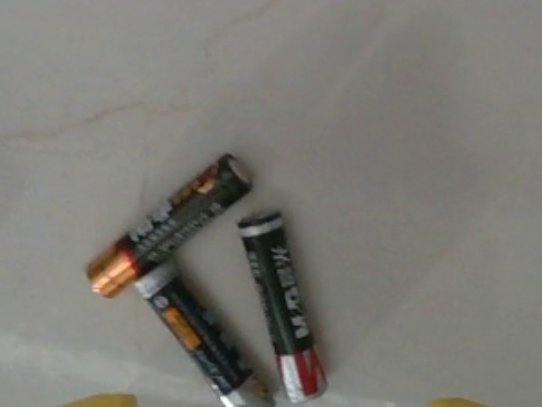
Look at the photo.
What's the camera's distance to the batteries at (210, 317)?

Somewhere near 16.4 centimeters.

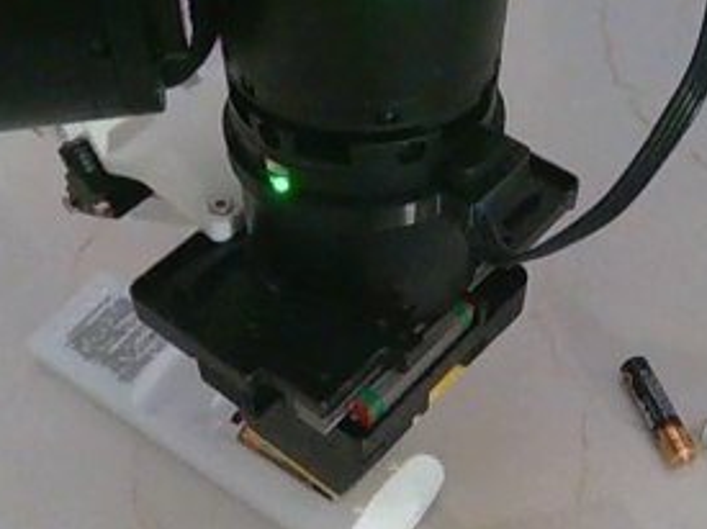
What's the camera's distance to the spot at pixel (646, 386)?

Somewhere near 35.2 centimeters.

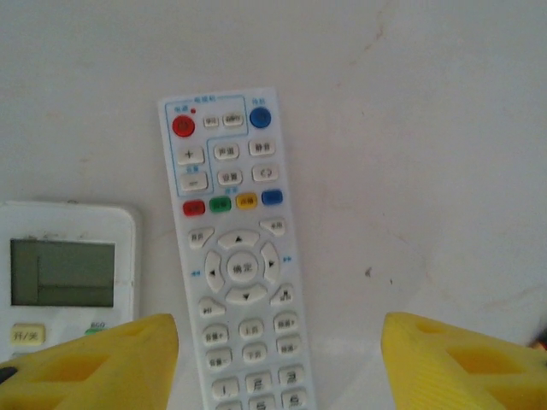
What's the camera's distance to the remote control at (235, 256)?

Somewhere near 13.5 centimeters.

